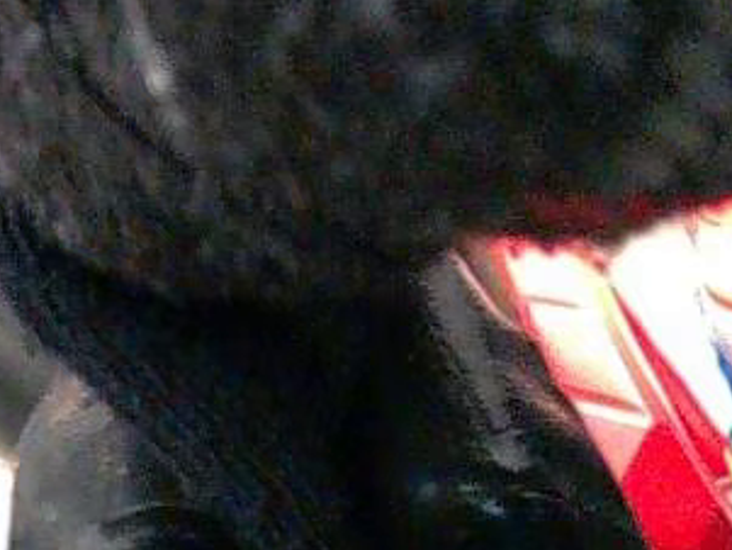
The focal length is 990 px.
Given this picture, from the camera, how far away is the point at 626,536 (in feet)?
0.201

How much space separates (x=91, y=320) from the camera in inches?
2.17

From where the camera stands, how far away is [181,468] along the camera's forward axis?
0.056 m

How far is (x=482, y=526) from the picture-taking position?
5.8 cm

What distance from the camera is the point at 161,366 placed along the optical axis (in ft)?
0.182

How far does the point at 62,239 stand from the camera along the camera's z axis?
0.055 metres
